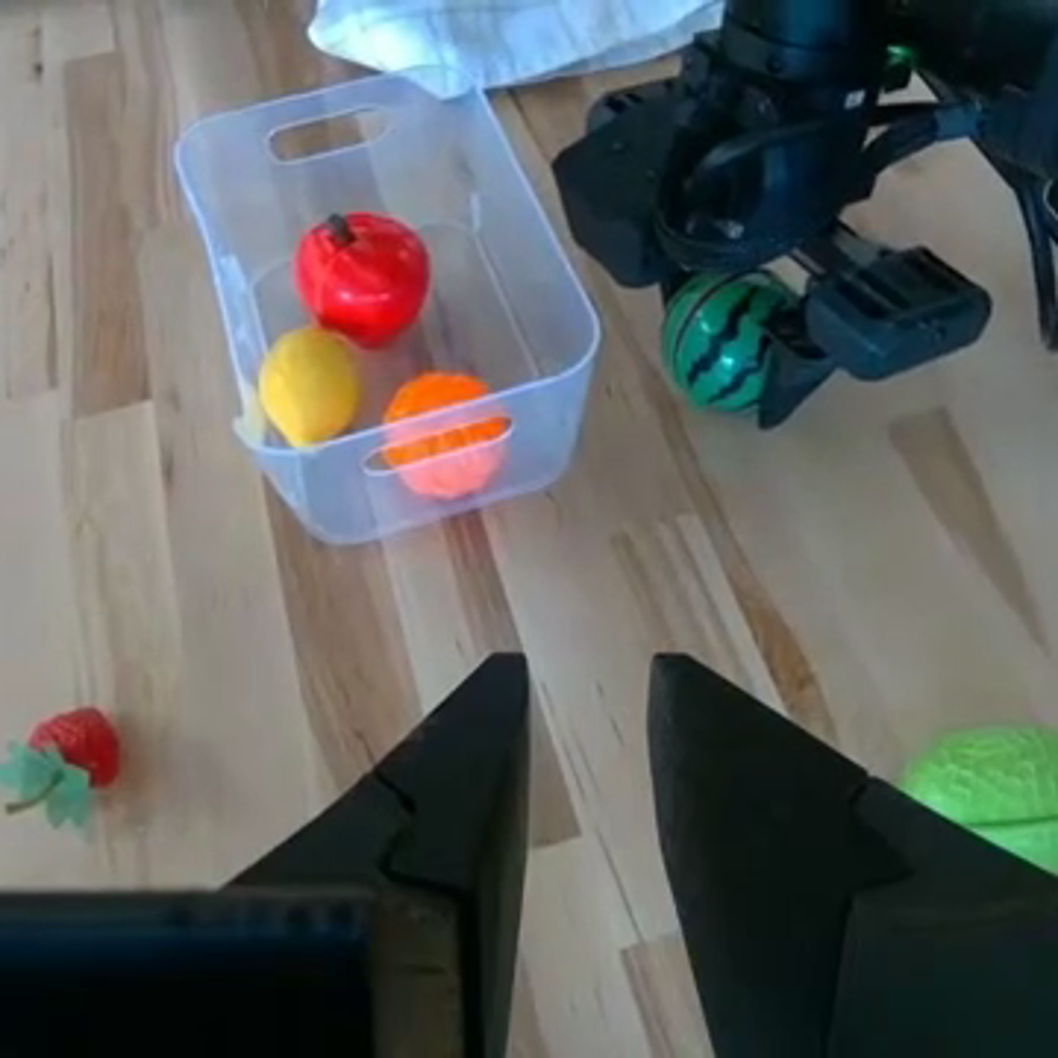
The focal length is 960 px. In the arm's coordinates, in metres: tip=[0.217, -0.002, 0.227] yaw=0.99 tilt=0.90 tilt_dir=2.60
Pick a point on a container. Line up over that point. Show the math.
Container: pixel (506, 333)
Where the gripper would land: (596, 979)
Error right in the picture ≈ -0.031 m
Error up in the picture ≈ 0.284 m
Picture right, in the arm's axes = (cos(yaw), sin(yaw)) = (cos(0.99), sin(0.99)) = (0.549, 0.836)
Picture up, in the arm's axes = (-sin(yaw), cos(yaw)) = (-0.836, 0.549)
Move = error right × picture right + error up × picture up = -0.031 × (0.549, 0.836) + 0.284 × (-0.836, 0.549) = (-0.254, 0.130) m
New position = tip + move = (0.217, -0.002) + (-0.254, 0.130) = (-0.037, 0.128) m
Distance to move = √((-0.254)² + 0.130²) = 0.285 m
Lined up before the move (within 0.02 m)? 0.285 ≥ 0.02, so no
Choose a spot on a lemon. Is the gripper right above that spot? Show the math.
Lemon: pixel (307, 380)
Where the gripper would land: (596, 979)
Error right in the picture ≈ -0.108 m
Error up in the picture ≈ 0.217 m
Picture right, in the arm's axes = (cos(yaw), sin(yaw)) = (cos(0.99), sin(0.99)) = (0.549, 0.836)
Picture up, in the arm's axes = (-sin(yaw), cos(yaw)) = (-0.836, 0.549)
Move = error right × picture right + error up × picture up = -0.108 × (0.549, 0.836) + 0.217 × (-0.836, 0.549) = (-0.241, 0.029) m
New position = tip + move = (0.217, -0.002) + (-0.241, 0.029) = (-0.024, 0.027) m
Distance to move = √((-0.241)² + 0.029²) = 0.243 m
Lined up (within 0.02 m)? 0.243 ≥ 0.02, so no
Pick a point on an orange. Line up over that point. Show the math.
Orange: pixel (448, 459)
Where the gripper would land: (596, 979)
Error right in the picture ≈ -0.049 m
Error up in the picture ≈ 0.175 m
Picture right, in the arm's axes = (cos(yaw), sin(yaw)) = (cos(0.99), sin(0.99)) = (0.549, 0.836)
Picture up, in the arm's axes = (-sin(yaw), cos(yaw)) = (-0.836, 0.549)
Move = error right × picture right + error up × picture up = -0.049 × (0.549, 0.836) + 0.175 × (-0.836, 0.549) = (-0.173, 0.055) m
New position = tip + move = (0.217, -0.002) + (-0.173, 0.055) = (0.044, 0.053) m
Distance to move = √((-0.173)² + 0.055²) = 0.182 m
Lined up before the move (within 0.02 m)? 0.182 ≥ 0.02, so no
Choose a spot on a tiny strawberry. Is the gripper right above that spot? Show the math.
Tiny strawberry: pixel (51, 768)
Where the gripper would land: (596, 979)
Error right in the picture ≈ -0.187 m
Error up in the picture ≈ 0.065 m
Picture right, in the arm's axes = (cos(yaw), sin(yaw)) = (cos(0.99), sin(0.99)) = (0.549, 0.836)
Picture up, in the arm's axes = (-sin(yaw), cos(yaw)) = (-0.836, 0.549)
Move = error right × picture right + error up × picture up = -0.187 × (0.549, 0.836) + 0.065 × (-0.836, 0.549) = (-0.157, -0.121) m
New position = tip + move = (0.217, -0.002) + (-0.157, -0.121) = (0.060, -0.123) m
Distance to move = √((-0.157)² + (-0.121)²) = 0.198 m
Lined up (within 0.02 m)? 0.198 ≥ 0.02, so no
